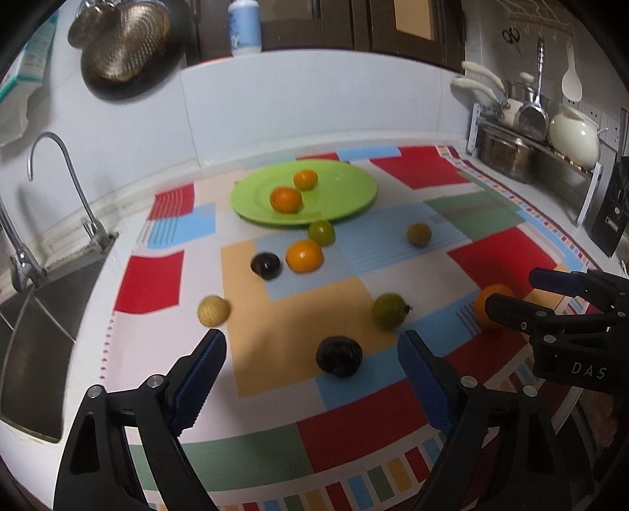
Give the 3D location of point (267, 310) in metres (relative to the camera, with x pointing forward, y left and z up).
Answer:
(0.202, 0.038, -0.038)

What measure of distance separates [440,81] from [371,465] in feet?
2.34

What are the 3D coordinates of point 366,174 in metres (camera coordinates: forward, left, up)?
(0.357, -0.088, 0.147)

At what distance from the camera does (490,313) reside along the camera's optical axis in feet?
0.41

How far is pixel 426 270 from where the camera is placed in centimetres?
22.5

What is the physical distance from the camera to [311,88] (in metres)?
0.37

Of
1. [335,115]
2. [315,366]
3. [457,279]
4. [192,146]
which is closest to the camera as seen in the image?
[315,366]

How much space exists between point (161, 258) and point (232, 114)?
0.948 feet

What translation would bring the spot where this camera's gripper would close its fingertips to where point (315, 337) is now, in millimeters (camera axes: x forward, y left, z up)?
(50, -3, -19)

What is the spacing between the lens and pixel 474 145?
1.686ft

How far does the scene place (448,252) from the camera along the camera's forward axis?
243 millimetres

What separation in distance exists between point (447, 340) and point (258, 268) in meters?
0.17

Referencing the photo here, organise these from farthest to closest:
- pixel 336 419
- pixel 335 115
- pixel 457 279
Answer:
pixel 335 115 > pixel 457 279 > pixel 336 419

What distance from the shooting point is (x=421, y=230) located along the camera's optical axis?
23.9 cm

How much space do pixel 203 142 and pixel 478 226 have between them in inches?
18.99

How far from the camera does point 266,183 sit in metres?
0.38

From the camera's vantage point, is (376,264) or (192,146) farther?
(192,146)

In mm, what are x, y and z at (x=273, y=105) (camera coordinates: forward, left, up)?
(375, 71, 300)

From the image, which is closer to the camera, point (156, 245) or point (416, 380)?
point (416, 380)

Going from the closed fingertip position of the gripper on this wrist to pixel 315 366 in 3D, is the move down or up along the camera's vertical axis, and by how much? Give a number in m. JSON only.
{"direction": "down", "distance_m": 0.037}

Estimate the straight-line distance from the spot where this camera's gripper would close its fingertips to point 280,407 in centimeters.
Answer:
6.3

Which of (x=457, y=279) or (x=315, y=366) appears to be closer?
(x=315, y=366)

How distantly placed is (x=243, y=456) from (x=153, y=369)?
0.344 ft

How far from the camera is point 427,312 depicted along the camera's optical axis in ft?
0.62

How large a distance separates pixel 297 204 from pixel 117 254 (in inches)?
11.60

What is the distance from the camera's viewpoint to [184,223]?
1.069 feet

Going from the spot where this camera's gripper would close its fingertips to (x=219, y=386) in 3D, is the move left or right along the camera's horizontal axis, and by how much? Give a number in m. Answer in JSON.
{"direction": "left", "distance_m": 0.067}
